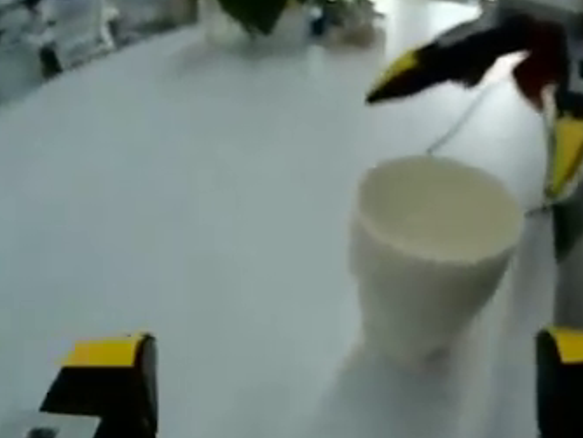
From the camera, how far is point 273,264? 285 mm.
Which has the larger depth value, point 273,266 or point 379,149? Point 379,149.
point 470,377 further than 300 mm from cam Nope.
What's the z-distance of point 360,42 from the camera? 767 mm.
